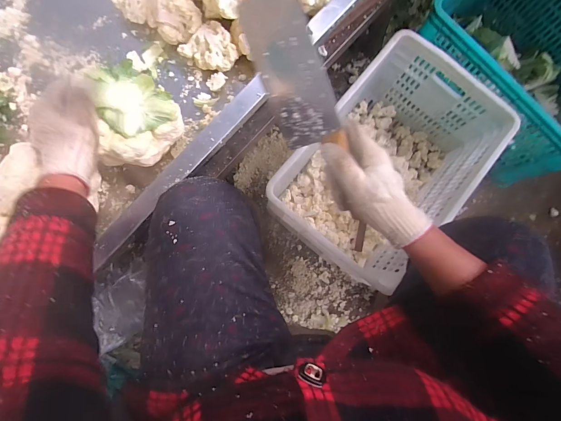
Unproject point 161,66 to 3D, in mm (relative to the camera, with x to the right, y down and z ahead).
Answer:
(-214, -260, 552)

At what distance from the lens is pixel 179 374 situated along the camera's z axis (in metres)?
0.378

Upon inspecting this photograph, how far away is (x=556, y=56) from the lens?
865 mm

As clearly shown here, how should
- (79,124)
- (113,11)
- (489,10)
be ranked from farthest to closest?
(489,10)
(113,11)
(79,124)

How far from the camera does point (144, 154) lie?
446 millimetres

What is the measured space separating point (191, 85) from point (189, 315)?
39.1 cm

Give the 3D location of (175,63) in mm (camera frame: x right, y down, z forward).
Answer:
(-190, -266, 554)

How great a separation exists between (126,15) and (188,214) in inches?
16.33

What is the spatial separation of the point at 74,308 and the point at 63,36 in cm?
51.9

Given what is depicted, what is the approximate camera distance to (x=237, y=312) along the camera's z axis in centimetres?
41.0

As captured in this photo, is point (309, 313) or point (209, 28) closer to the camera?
point (209, 28)

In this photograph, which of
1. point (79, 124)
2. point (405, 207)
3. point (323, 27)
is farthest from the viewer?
point (323, 27)

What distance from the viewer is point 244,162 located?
2.975 feet

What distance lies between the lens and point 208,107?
20.85 inches

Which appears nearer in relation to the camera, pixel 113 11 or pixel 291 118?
pixel 291 118

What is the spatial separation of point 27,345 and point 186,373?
179 mm

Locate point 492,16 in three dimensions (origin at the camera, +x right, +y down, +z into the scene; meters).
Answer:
(0.645, -0.593, 0.934)

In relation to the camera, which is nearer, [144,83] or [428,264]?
[428,264]

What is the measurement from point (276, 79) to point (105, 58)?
1.236 feet

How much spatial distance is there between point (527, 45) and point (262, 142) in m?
0.826

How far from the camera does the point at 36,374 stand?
0.246 m

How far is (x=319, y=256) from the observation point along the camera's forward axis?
2.902 ft

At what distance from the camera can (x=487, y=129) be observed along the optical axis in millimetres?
757
